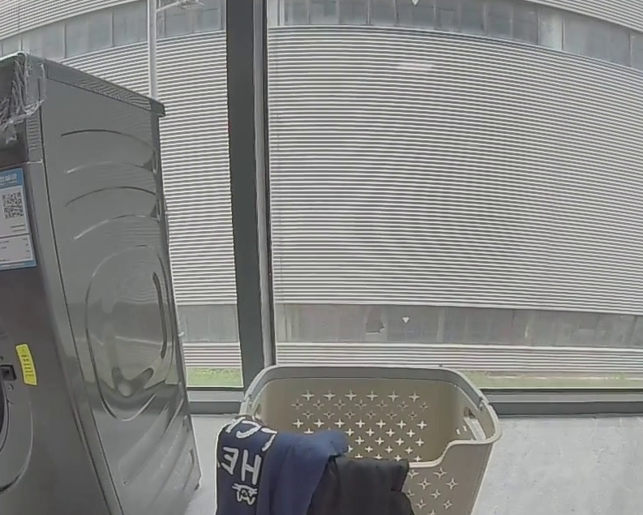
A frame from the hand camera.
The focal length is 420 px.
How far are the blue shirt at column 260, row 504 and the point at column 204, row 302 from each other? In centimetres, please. Looks like 84.0 centimetres.
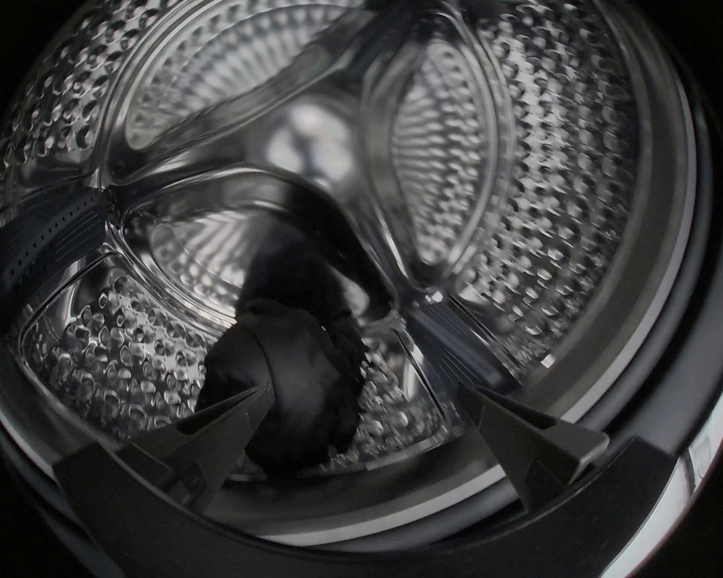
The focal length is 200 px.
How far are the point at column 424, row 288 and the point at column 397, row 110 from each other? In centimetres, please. Looks like 20.9 centimetres.
